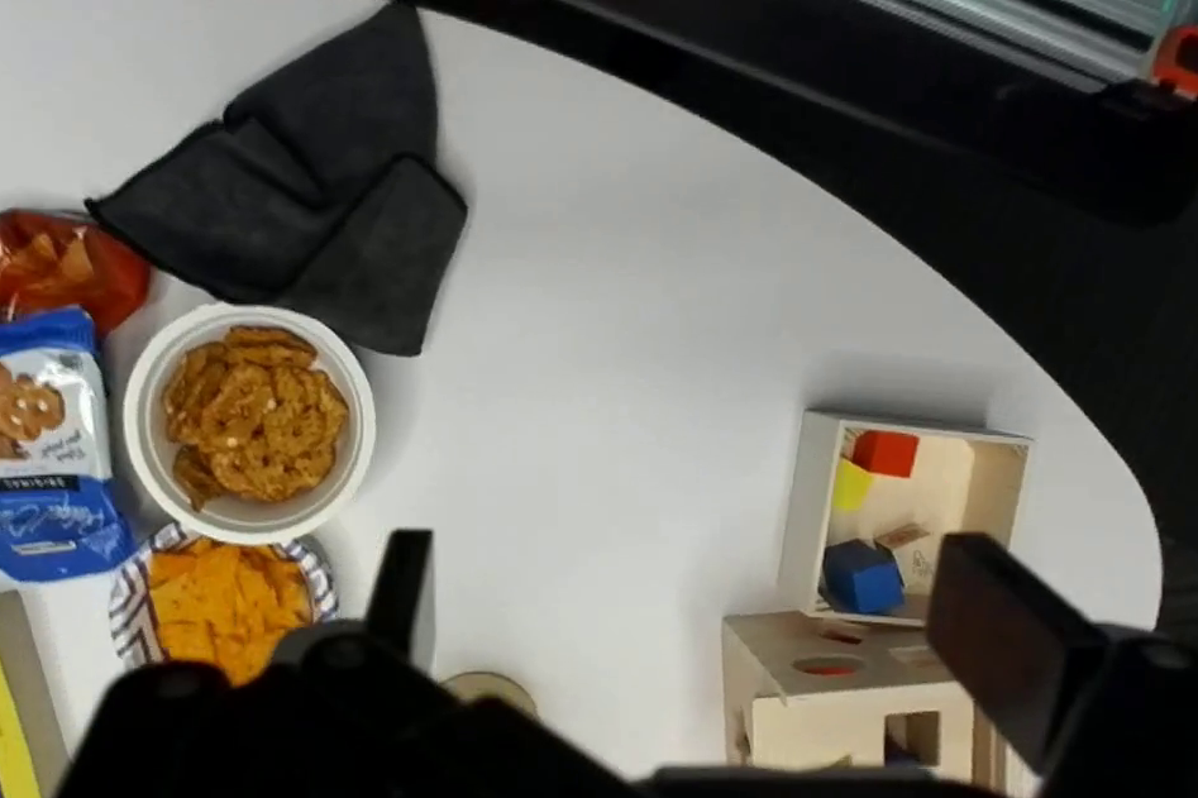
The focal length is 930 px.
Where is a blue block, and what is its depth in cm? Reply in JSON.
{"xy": [859, 567], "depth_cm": 62.9}
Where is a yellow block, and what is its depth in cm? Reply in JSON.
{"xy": [854, 478], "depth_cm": 63.8}
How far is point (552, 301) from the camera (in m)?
0.64
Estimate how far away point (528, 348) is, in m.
0.64
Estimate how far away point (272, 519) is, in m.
0.63
